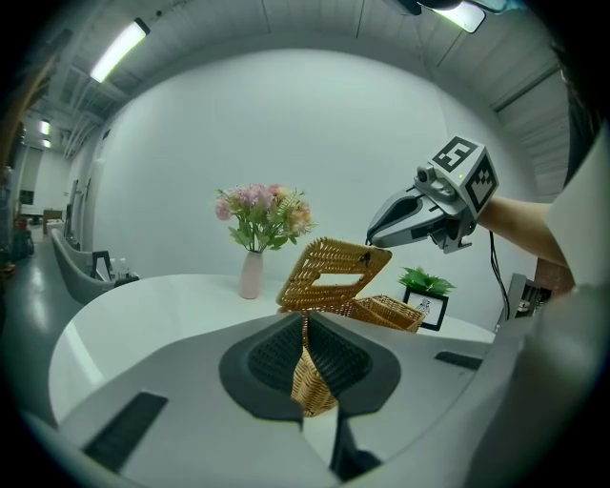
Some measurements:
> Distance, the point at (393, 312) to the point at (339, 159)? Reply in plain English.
I'd say 585 millimeters.
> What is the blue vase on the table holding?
The vase is pink rather than blue, and it holds a bouquet of flowers.
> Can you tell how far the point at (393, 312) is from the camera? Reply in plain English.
Roughly 272 millimeters.
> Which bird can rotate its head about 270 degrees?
An owl
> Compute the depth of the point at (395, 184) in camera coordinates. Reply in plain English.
It's 554 millimeters away.
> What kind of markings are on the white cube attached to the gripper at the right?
Black-and-white square marker patterns
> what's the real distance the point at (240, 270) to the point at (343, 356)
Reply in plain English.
Straight line: 601 millimeters.
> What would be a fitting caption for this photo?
A hand-held gripper reaches toward the raised lid of a wicker basket on a white table.
